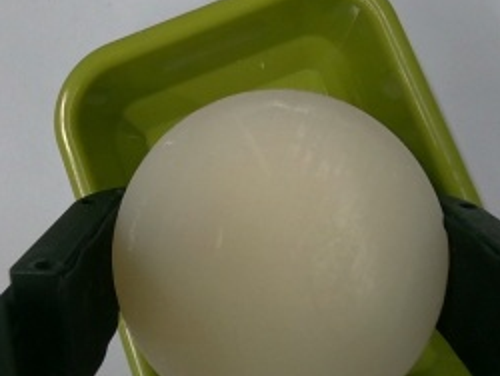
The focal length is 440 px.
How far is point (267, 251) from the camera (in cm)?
7.0
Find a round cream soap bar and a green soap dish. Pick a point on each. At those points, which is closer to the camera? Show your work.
Round cream soap bar: at (283, 251), depth ≈ 6.9 cm
Green soap dish: at (307, 33), depth ≈ 12.5 cm
Compare the depths: 6.9 < 12.5
Closer to the camera: round cream soap bar
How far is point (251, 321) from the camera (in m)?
0.07
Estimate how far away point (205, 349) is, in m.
0.07
